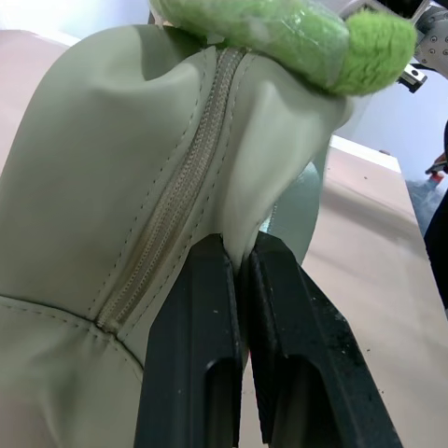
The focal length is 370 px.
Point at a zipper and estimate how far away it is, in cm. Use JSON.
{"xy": [172, 212], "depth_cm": 10.3}
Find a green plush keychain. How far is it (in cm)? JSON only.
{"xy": [356, 56], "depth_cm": 9.3}
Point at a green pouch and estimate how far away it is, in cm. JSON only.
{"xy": [159, 142], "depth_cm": 10.1}
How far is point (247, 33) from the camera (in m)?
0.098
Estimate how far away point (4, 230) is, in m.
0.112
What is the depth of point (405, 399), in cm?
22.7
